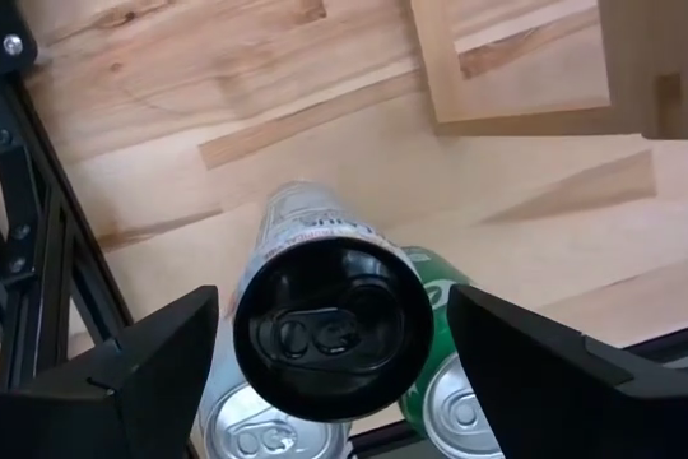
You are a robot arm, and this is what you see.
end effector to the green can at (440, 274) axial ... 9.0 cm
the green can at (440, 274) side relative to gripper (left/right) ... right
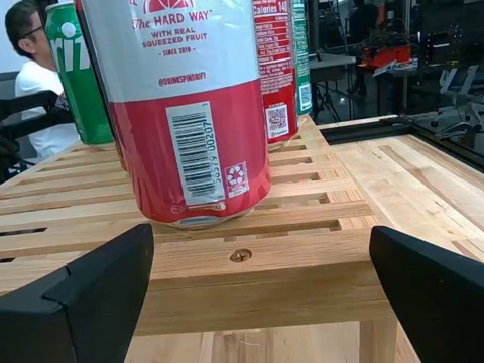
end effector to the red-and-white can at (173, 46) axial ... 2.6 cm
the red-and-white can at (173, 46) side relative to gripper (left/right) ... left
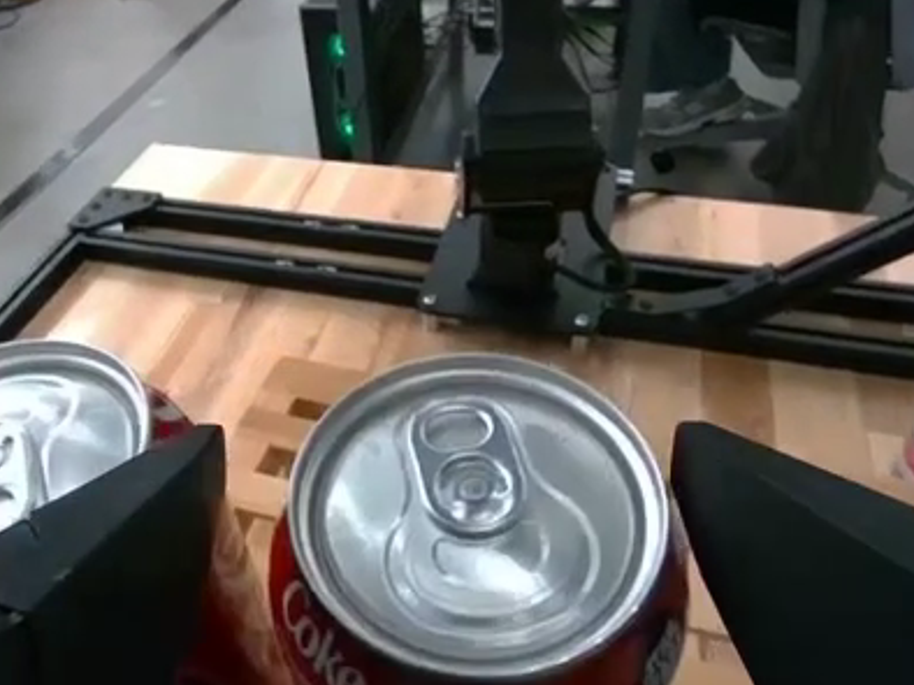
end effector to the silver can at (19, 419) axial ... 1.1 cm
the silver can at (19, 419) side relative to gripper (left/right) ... left
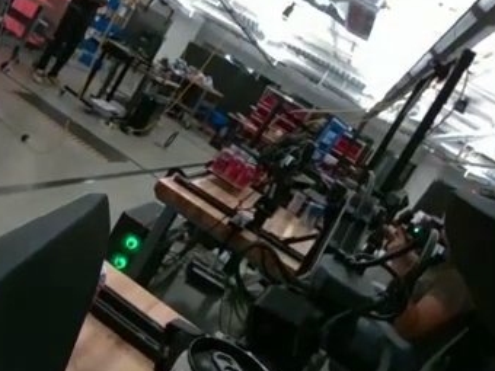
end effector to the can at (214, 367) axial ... 9.6 cm
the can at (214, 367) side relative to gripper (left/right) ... left
